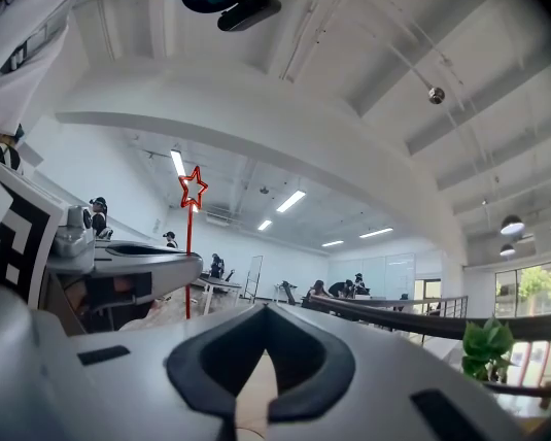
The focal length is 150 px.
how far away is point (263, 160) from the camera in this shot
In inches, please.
58
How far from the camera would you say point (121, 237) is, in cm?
296
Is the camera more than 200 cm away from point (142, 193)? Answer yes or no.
yes
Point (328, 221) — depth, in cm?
582
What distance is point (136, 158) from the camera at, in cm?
299
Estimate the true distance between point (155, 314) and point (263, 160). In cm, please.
292
